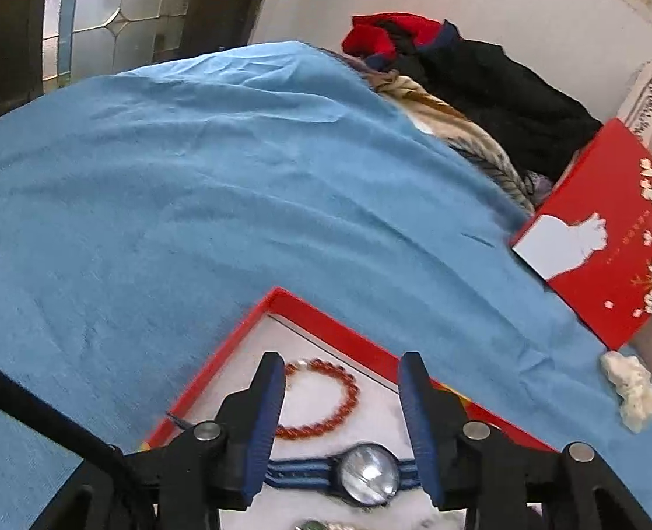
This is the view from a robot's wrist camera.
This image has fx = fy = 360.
[request] Which lies at the greater depth: the surface at (400, 458) or the red box lid located at (614, 241)?
[reply] My answer is the red box lid located at (614, 241).
[request] Which lies at the greater depth: the blue striped watch located at (367, 471) or the surface at (502, 332)?
[reply] My answer is the surface at (502, 332).
[request] Which lies at the greater depth: the surface at (491, 365) or the surface at (365, 385)?
[reply] My answer is the surface at (491, 365).
